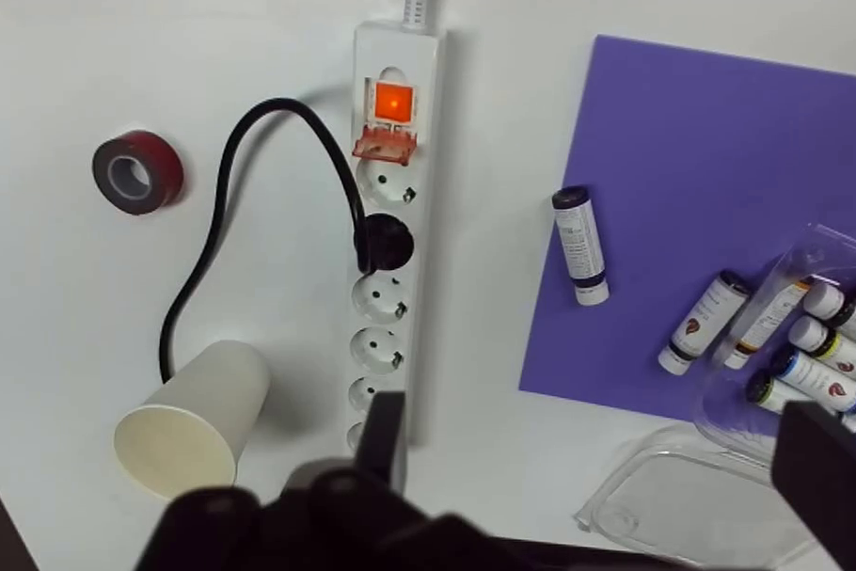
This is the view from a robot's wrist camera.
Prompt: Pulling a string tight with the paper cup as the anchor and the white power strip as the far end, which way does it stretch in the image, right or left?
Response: right

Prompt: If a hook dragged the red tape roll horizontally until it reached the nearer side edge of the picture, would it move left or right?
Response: left

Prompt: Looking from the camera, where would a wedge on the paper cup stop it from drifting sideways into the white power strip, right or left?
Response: right

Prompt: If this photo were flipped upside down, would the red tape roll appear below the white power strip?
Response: yes

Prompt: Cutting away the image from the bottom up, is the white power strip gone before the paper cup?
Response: no

